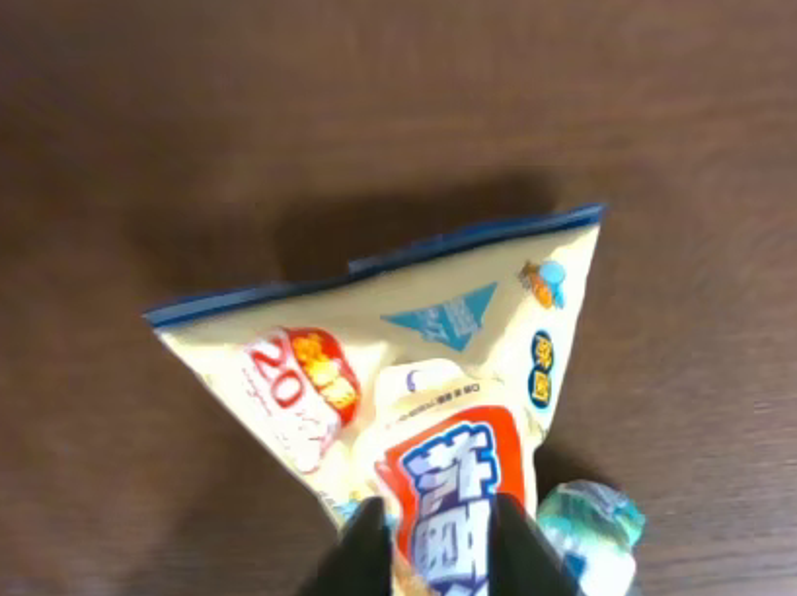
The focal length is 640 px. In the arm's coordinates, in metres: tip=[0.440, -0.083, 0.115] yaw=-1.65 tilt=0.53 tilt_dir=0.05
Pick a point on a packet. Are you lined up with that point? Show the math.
Packet: pixel (449, 332)
Going straight down, the gripper lands at: (467, 428)
Offset right in the picture ~ -0.003 m
Offset up in the picture ~ 0.032 m
Picture right, in the arm's axes = (cos(yaw), sin(yaw)) = (cos(-1.65), sin(-1.65)) = (-0.079, -0.997)
Picture up, in the arm's axes = (-sin(yaw), cos(yaw)) = (0.997, -0.079)
Move = offset right * picture right + offset up * picture up = -0.003 * (-0.079, -0.997) + 0.032 * (0.997, -0.079) = (0.032, 0.000) m
Goal = tip + move = (0.440, -0.083) + (0.032, 0.000) = (0.472, -0.083) m
Distance to move = sqrt(0.032**2 + 0.000**2) = 0.032 m
Lined up (within 0.02 m)? 0.032 >= 0.02, so no
